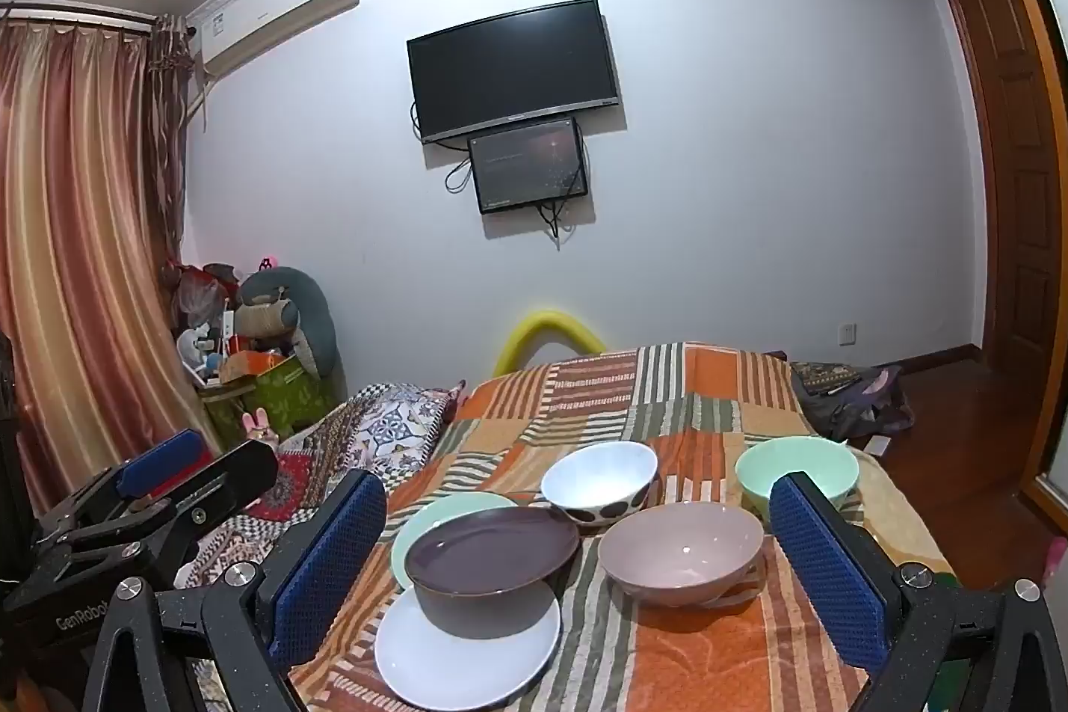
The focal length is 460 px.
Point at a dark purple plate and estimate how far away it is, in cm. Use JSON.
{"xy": [489, 550], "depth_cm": 47.3}
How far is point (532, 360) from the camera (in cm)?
180.4
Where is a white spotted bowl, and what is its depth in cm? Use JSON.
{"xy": [599, 480], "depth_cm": 59.2}
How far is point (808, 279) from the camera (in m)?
1.688
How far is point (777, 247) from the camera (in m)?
1.653
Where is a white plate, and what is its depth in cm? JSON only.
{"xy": [469, 657], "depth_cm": 36.5}
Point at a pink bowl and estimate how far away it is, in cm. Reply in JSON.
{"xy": [683, 550], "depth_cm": 43.9}
